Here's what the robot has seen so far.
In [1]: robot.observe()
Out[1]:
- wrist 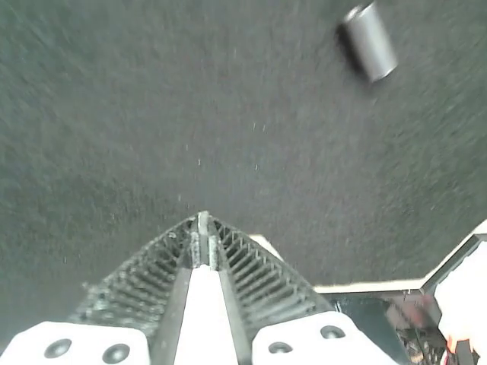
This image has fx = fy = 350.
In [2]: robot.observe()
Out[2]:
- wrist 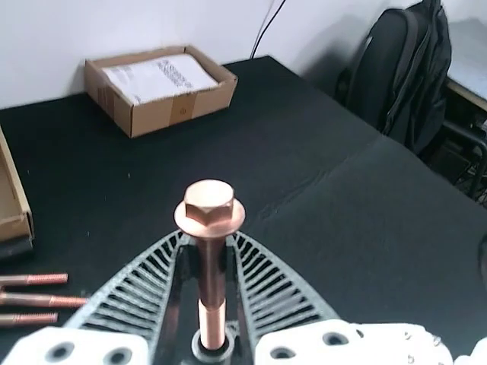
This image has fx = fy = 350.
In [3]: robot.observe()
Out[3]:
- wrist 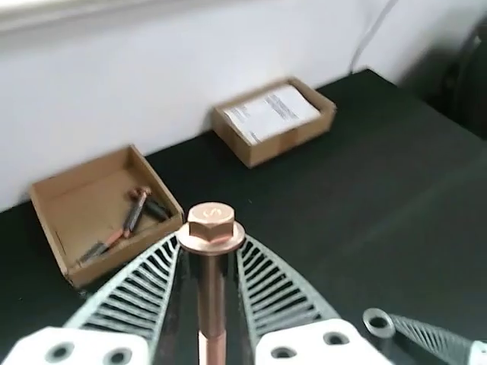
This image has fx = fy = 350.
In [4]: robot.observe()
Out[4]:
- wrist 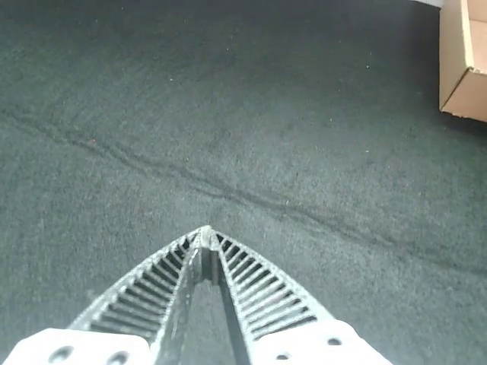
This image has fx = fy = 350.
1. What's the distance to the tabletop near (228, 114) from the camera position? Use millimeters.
296 millimeters
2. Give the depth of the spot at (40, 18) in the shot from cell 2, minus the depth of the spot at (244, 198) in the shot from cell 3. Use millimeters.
-140 millimeters
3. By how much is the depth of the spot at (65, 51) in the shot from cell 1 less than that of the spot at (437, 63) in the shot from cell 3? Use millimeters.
880 millimeters
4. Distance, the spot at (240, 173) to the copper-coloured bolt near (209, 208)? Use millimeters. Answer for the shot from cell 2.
386 millimeters
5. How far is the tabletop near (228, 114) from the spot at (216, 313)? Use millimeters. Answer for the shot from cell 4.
165 millimeters
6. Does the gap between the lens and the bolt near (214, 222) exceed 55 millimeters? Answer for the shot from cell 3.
Yes
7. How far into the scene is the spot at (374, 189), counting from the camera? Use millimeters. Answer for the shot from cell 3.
587 millimeters
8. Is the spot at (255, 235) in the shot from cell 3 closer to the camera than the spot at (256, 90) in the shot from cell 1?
No
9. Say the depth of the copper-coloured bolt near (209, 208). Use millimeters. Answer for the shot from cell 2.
97 millimeters
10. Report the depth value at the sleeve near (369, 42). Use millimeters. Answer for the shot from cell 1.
176 millimeters
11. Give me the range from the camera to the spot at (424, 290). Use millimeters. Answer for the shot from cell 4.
220 millimeters
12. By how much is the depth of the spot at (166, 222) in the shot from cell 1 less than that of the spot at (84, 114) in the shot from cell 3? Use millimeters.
260 millimeters
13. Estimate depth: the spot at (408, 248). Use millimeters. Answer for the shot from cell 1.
238 millimeters
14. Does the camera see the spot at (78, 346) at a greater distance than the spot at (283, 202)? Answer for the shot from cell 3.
No
